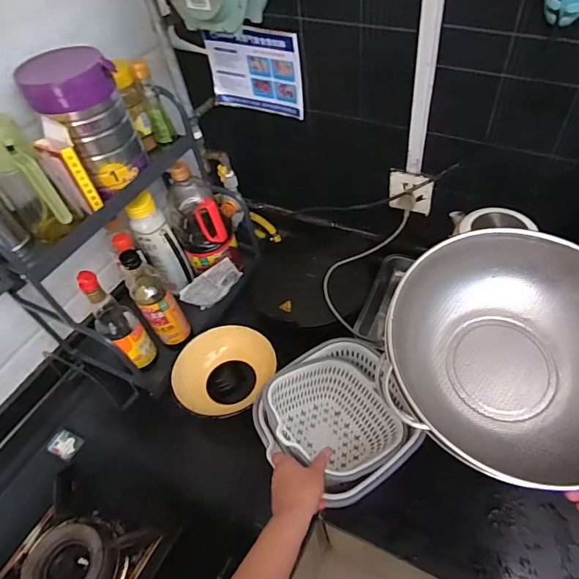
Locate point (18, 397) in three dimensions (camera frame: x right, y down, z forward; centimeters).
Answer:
(-50.4, 20.7, 84.6)

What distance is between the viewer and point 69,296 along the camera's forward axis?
87.2 cm

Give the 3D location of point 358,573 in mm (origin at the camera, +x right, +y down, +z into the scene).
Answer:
(204, 824, 1163)

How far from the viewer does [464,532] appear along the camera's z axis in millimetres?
634

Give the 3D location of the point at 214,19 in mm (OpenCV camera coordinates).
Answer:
(-105, -396, 664)

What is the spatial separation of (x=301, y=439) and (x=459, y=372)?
0.993ft

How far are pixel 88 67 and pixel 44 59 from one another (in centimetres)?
6.1

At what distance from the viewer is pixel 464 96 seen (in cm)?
68.8

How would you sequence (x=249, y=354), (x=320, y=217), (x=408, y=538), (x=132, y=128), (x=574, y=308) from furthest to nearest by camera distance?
(x=320, y=217)
(x=249, y=354)
(x=132, y=128)
(x=408, y=538)
(x=574, y=308)

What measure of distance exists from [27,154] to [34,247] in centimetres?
16.0

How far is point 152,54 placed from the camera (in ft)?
2.697

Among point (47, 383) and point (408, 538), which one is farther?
point (47, 383)

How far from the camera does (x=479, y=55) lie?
0.634m

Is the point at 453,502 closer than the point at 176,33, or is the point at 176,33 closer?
the point at 453,502

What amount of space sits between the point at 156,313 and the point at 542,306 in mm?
652

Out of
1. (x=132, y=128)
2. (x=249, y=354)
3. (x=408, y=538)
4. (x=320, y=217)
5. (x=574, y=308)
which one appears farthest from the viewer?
(x=320, y=217)

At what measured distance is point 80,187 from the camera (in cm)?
69.9

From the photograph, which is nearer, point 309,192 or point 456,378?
point 456,378

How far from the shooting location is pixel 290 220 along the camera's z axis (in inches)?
42.10

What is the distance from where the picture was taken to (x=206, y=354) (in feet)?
2.688

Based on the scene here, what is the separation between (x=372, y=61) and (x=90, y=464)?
855 millimetres

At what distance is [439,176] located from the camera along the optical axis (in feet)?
2.622

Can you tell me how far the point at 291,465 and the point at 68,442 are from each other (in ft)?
1.596
